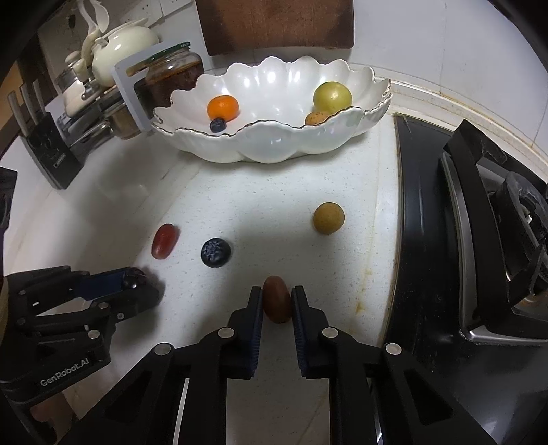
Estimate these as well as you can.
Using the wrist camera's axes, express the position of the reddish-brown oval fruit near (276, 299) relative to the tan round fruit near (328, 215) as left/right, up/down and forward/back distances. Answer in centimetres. 3.5 centimeters to the left; 5.0 centimeters down; 2.3 centimeters back
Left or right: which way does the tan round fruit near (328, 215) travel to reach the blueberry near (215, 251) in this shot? left
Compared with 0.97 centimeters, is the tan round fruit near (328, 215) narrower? no
